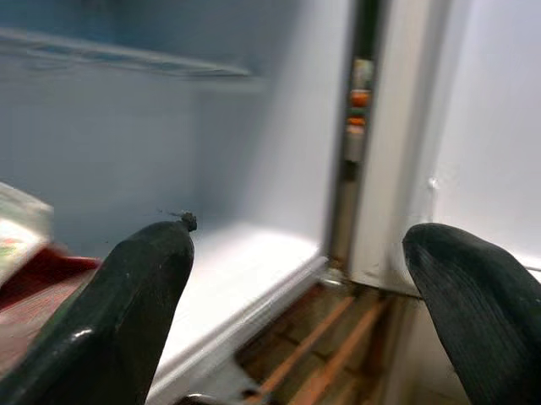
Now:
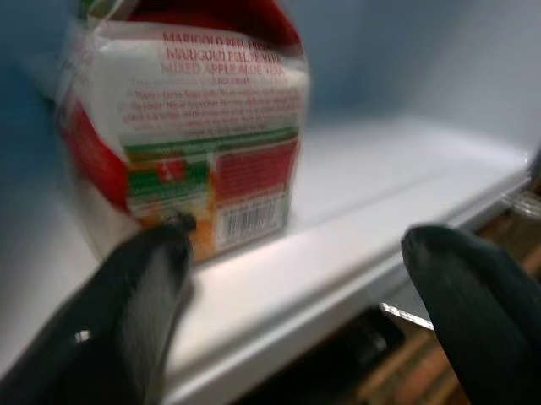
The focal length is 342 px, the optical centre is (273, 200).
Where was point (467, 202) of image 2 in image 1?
[261, 295]
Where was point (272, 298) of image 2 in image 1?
out of view
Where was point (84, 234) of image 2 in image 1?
out of view
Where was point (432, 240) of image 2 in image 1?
on the gripper
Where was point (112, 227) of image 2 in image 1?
out of view
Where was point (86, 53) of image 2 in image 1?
out of view
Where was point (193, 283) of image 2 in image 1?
out of view
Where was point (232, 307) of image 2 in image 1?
out of view
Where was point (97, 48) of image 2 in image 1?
out of view
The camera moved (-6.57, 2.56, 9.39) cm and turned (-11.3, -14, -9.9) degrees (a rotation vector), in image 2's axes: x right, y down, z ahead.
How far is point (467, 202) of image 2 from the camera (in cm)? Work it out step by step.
Same point in image 1: (261, 295)
Lens distortion: small
With the camera's turn undone = (261, 295) rotated by (11.3, 14, 9.9) degrees = (334, 230)
Disparity in x = 334 - 467 = -133 px
Pixels from centre = 334 - 273 = 61 px
Depth = (focal length · move right - pixels from centre · move ahead) / disparity = (342 · (-6.57) - 61 · 9.39) / (-133) = (-2246.94 - 572.79) / (-133) = -2819.73 / (-133) = 21.2 cm
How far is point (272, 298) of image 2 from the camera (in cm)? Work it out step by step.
Same point in image 1: out of view, so can't triangulate
Estimated depth ≈ 11.5 cm
